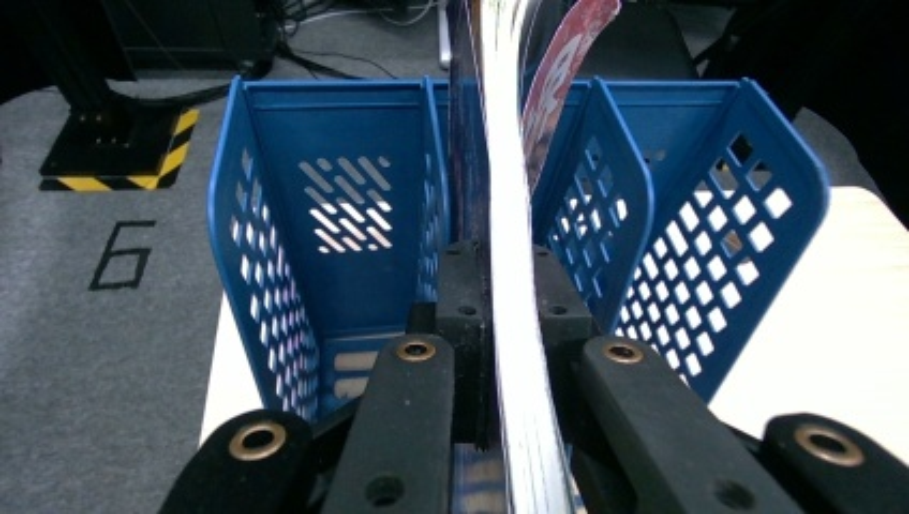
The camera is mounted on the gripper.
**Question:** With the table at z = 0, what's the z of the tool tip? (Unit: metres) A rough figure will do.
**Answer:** ~0.31 m

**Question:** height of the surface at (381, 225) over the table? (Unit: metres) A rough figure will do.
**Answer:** ~0.16 m

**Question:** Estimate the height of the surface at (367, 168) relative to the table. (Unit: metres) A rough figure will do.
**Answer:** ~0.21 m

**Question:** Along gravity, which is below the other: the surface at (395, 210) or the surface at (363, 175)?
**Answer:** the surface at (395, 210)

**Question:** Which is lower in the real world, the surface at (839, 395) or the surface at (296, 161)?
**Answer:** the surface at (839, 395)

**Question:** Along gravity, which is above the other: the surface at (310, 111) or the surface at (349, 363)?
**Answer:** the surface at (310, 111)

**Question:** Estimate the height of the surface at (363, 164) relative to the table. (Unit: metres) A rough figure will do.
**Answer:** ~0.21 m

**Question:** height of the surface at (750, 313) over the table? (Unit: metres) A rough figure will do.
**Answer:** ~0.20 m

